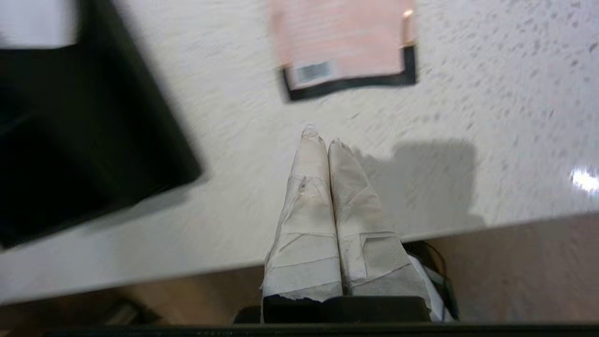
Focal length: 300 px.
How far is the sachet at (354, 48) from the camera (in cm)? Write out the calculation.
Actual size ≈ 8.3 cm
Endpoints: (275, 51), (416, 47)
Size in the image = √((416 − 275)² + (51 − 47)²) = 141 px
Distance = focal length × actual size ÷ size in the image = 300 × 8.3 ÷ 141 = 17.7 cm
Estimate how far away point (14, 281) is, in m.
0.41
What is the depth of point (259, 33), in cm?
18.7
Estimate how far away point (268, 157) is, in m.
0.22
